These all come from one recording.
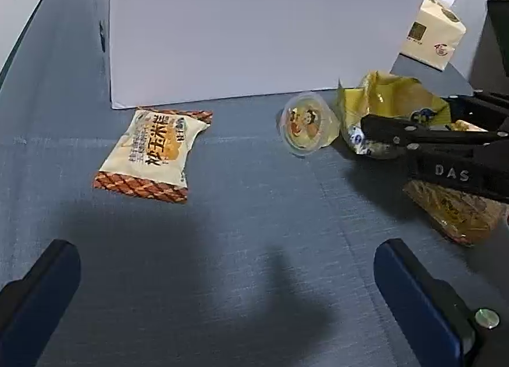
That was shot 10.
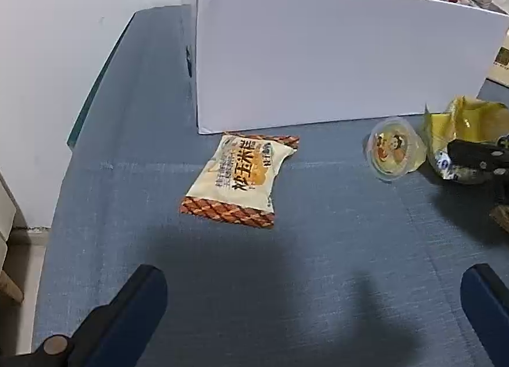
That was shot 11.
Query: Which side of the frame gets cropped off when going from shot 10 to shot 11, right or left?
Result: Right
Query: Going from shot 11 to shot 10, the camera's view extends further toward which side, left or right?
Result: Right
